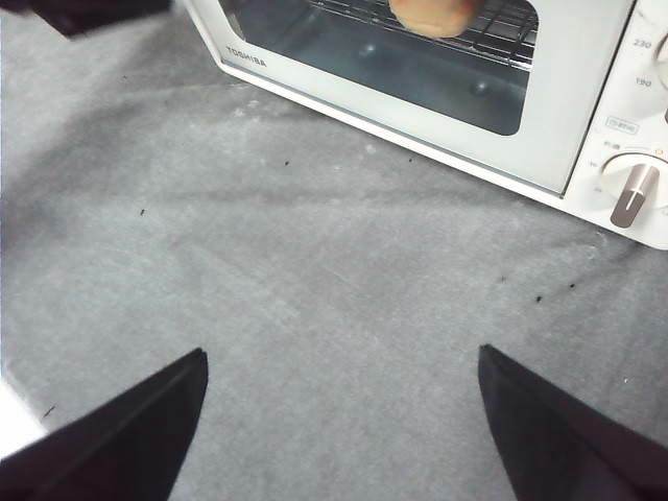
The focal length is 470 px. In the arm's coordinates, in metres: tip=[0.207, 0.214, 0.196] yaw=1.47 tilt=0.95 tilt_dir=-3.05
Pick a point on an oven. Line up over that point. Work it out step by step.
Oven: pixel (564, 115)
Going straight down, the gripper lands at: (418, 459)
Error right in the image ≈ 0.093 m
Error up in the image ≈ 0.138 m
Image right, in the arm's axes = (cos(yaw), sin(yaw)) = (cos(1.47), sin(1.47)) = (0.101, 0.995)
Image up, in the arm's axes = (-sin(yaw), cos(yaw)) = (-0.995, 0.101)
Move = error right · image right + error up · image up = 0.093 · (0.101, 0.995) + 0.138 · (-0.995, 0.101) = (-0.128, 0.106) m
New position = tip + move = (0.207, 0.214) + (-0.128, 0.106) = (0.079, 0.320) m
Distance to move = √((-0.128)² + 0.106²) = 0.166 m
Lined up before the move (within 0.02 m)? 0.166 ≥ 0.02, so no
